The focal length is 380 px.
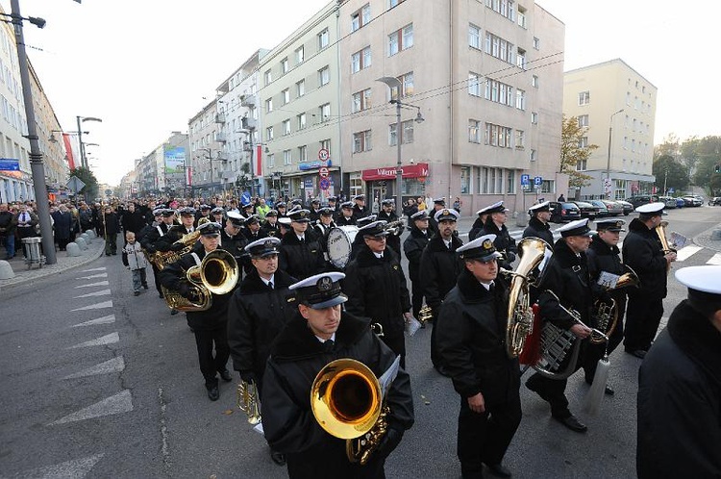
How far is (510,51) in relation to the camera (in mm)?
32531

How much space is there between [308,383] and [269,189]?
47389 millimetres

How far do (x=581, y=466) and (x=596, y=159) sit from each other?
59631mm

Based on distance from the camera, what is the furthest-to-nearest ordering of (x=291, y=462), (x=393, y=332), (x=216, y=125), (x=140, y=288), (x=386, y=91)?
(x=216, y=125) > (x=386, y=91) > (x=140, y=288) > (x=393, y=332) > (x=291, y=462)

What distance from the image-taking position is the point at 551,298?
11.8 feet

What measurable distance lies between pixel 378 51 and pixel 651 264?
2978 cm

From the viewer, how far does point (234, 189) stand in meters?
54.5

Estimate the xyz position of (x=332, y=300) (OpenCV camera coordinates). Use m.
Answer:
(-0.17, 0.36, 2.24)

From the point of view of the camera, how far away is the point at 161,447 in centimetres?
375

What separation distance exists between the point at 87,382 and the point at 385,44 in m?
30.4

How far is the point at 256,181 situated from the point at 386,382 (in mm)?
49579

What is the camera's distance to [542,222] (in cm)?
670

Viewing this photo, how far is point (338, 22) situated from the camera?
110ft

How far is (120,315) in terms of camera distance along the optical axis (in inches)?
314

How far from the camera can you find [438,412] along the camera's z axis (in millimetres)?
4145

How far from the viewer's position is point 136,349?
6188 millimetres

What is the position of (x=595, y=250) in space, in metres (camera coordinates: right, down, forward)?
(2.86, 0.13, 4.68)

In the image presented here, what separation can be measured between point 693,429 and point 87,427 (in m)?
5.17

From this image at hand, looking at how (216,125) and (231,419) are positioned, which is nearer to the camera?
(231,419)

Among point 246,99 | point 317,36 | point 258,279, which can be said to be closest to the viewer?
point 258,279

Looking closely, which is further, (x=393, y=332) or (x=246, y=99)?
(x=246, y=99)

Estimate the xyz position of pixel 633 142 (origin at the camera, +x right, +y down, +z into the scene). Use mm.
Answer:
(40657, -14413, 57250)
